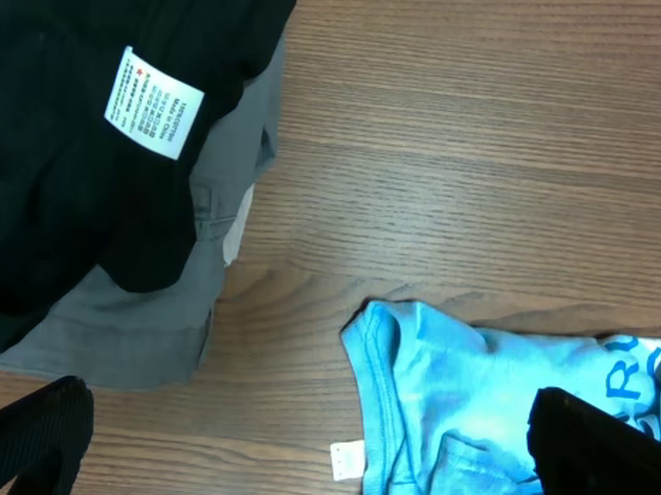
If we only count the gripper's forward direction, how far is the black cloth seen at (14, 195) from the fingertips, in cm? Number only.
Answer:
8.9
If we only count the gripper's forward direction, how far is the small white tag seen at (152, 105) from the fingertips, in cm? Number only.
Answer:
8.6
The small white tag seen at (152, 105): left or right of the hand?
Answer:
left
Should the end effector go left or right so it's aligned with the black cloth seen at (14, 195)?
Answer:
left
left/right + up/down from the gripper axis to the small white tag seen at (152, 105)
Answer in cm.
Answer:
5.3 left / 4.5 up
